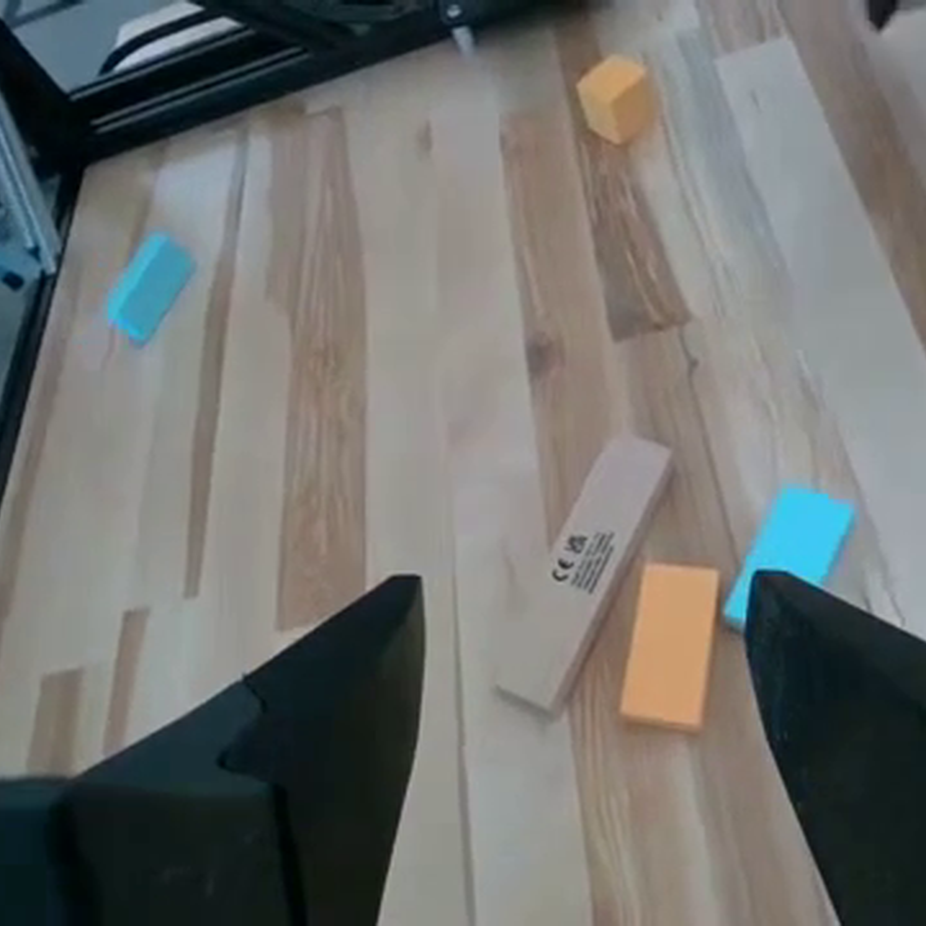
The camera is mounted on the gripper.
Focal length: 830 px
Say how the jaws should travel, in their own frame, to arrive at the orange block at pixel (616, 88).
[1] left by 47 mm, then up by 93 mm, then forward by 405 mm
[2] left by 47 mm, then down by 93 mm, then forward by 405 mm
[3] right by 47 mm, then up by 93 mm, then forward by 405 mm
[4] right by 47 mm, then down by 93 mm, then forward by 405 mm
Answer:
[3]
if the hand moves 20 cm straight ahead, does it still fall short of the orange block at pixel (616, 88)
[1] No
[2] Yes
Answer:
[2]
